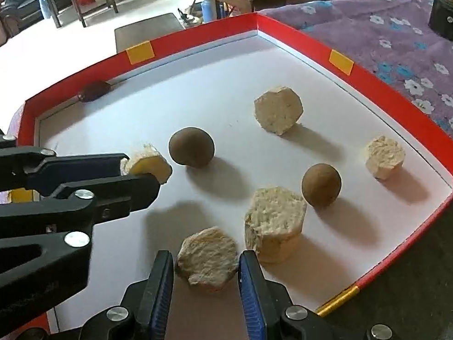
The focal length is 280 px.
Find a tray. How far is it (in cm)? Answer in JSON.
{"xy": [424, 126], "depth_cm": 14.4}
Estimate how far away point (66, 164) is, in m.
0.120
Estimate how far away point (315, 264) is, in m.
0.127
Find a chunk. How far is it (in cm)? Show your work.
Location: (208, 259)
Opposite edges: (197, 286), (219, 229)
Size in pixels = √((219 − 197)² + (286 − 229)²) = 61 px
Physical size ≈ 2.5 cm
Distance = focal length × physical size / size in pixels = 280 × 2.5 / 61 = 11.5 cm
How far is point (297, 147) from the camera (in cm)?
17.1
